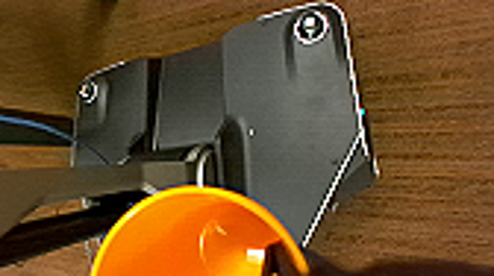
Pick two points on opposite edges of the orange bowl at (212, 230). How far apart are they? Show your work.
Real size ≈ 8.6 cm
Edges: (110, 230), (286, 230)
Size in the image = 286 - 110 = 176 px
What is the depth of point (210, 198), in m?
0.140
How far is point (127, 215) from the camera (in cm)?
13.2
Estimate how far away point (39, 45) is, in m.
1.011
